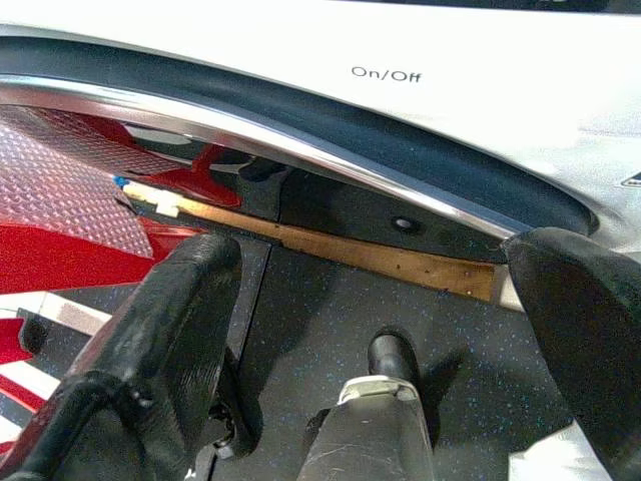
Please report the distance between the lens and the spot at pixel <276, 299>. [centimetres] 65.8
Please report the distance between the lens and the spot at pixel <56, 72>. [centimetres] 16.7
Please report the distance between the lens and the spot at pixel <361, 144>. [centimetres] 14.5
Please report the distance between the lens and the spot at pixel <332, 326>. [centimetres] 63.4
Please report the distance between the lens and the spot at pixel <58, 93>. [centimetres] 17.2
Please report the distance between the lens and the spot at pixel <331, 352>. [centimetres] 63.0
